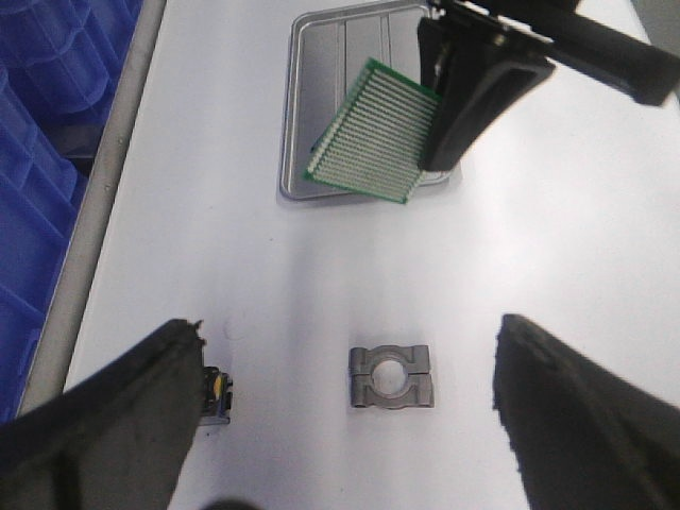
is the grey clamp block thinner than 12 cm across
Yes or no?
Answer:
yes
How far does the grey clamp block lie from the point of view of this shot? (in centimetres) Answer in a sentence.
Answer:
The z-distance from the camera to the grey clamp block is 33.0 cm.
